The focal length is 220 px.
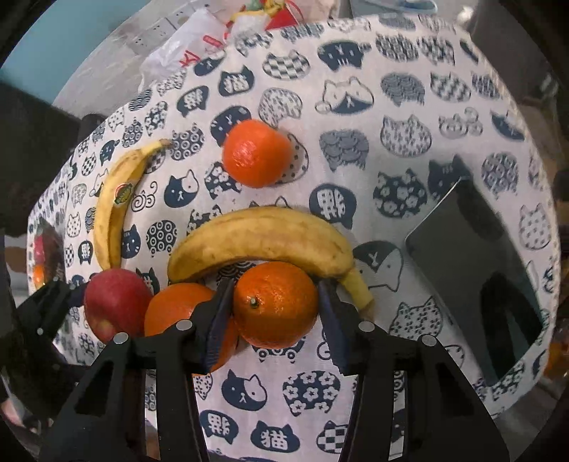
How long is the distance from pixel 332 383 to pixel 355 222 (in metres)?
0.117

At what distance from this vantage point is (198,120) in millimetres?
183

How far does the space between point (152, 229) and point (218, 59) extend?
0.607ft

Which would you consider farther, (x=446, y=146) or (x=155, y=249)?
(x=155, y=249)

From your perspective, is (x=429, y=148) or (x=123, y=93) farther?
(x=123, y=93)

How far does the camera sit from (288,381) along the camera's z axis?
128mm

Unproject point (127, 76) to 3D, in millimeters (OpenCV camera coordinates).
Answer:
(-568, -592, 542)

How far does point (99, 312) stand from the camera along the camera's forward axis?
11.9cm

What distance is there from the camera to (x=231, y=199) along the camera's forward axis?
0.173m

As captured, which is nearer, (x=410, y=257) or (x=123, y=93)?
(x=410, y=257)

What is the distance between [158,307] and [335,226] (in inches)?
5.15

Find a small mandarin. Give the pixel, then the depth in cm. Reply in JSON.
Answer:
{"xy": [276, 303], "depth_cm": 9.8}

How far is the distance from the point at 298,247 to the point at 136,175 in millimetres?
182

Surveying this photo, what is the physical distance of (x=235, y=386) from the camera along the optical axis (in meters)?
0.138

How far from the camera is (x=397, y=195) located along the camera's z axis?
0.133 meters

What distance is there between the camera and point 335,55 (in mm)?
141

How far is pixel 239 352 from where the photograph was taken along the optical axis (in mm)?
148

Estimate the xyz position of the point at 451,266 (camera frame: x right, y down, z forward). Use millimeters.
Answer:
(116, 24, 109)

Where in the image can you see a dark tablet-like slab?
(476, 269)
